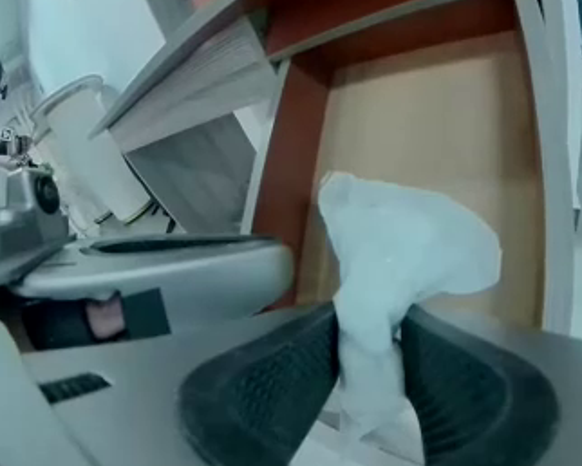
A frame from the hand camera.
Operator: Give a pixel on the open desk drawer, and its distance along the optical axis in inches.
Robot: <427, 145>, 7 inches
